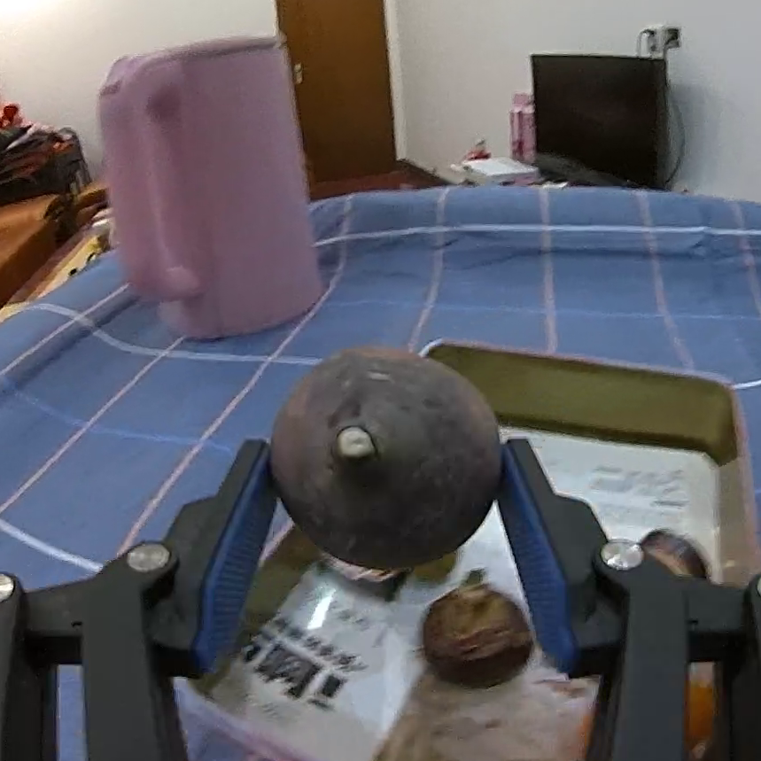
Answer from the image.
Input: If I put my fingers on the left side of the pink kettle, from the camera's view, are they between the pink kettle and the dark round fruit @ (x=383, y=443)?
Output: no
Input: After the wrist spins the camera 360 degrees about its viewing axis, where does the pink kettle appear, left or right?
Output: left
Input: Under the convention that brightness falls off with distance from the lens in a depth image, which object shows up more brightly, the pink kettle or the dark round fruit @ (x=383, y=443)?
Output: the dark round fruit
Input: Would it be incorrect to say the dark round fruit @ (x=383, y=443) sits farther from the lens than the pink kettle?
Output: yes
